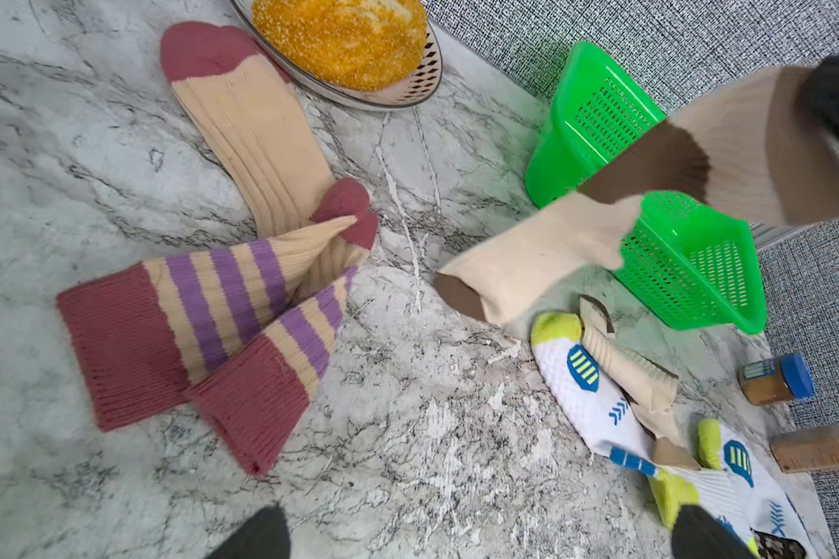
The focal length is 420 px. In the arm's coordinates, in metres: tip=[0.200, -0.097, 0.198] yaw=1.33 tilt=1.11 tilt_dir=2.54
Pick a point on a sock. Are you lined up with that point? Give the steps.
Sock: at (536, 257)
Where the gripper would land, going straight down: (271, 540)
Error right in the picture ≈ 0.116 m
Error up in the picture ≈ 0.163 m
Picture right, in the arm's axes = (cos(yaw), sin(yaw)) = (cos(1.33), sin(1.33)) = (0.238, 0.971)
Picture up, in the arm's axes = (-sin(yaw), cos(yaw)) = (-0.971, 0.238)
Move = error right × picture right + error up × picture up = 0.116 × (0.238, 0.971) + 0.163 × (-0.971, 0.238) = (-0.131, 0.151) m
Goal = tip + move = (0.200, -0.097) + (-0.131, 0.151) = (0.069, 0.054) m
Length of the move = √((-0.131)² + 0.151²) = 0.200 m
Lined up (within 0.02 m)? 0.200 ≥ 0.02, so no
